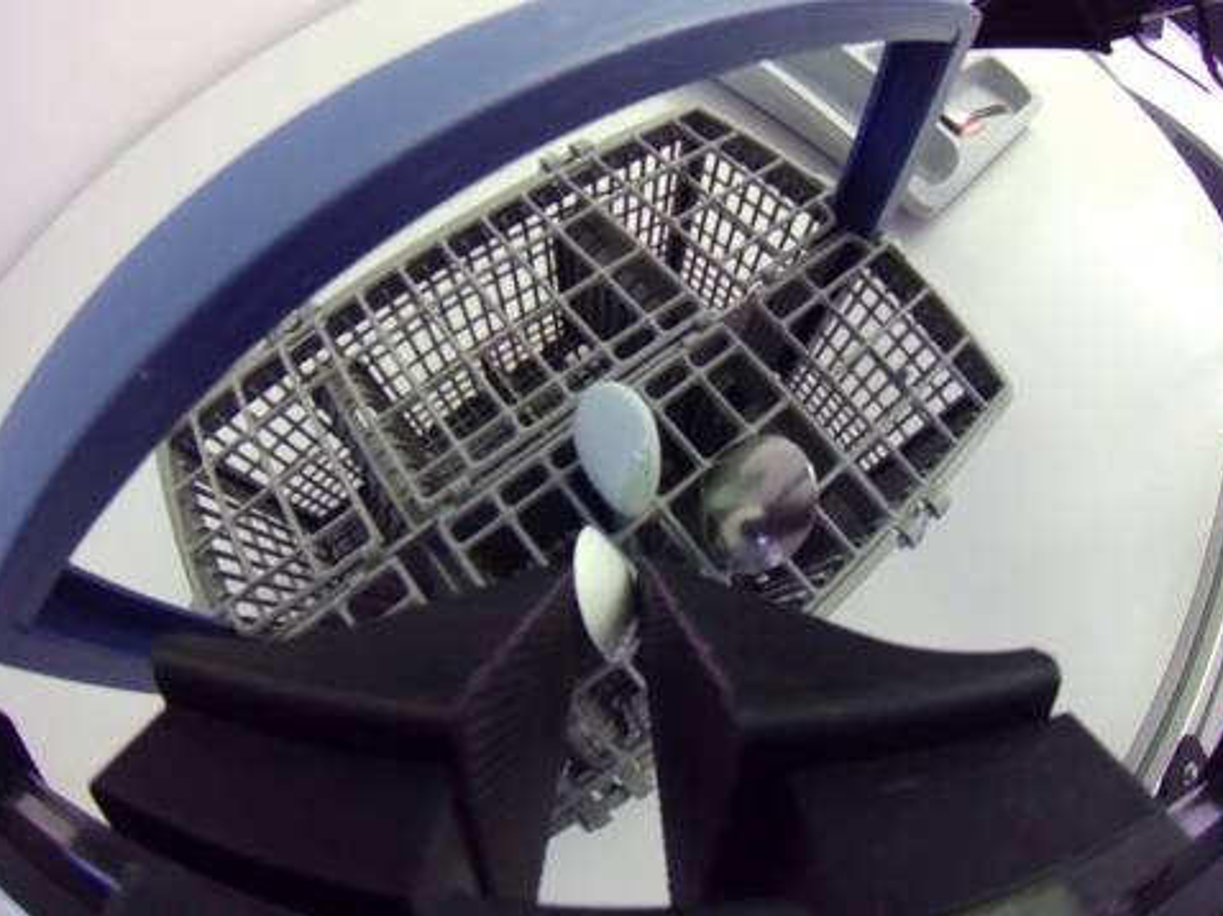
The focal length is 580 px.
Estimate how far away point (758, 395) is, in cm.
14.7
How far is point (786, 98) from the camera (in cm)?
31.5
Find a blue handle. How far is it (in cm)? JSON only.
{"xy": [336, 154], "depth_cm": 4.2}
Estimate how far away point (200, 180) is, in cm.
33.4
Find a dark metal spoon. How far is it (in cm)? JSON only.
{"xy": [758, 492], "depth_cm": 11.6}
